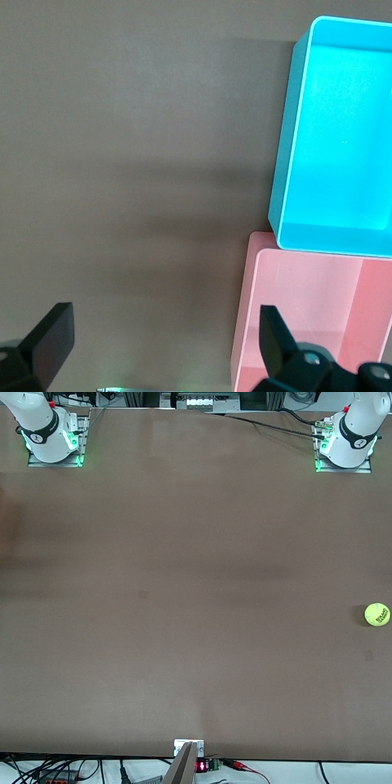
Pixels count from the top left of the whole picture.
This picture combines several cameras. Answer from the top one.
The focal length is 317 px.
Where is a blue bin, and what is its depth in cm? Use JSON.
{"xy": [291, 147], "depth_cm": 44.8}
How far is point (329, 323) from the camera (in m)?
0.622
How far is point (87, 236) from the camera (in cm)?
57.7
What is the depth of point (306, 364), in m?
0.101
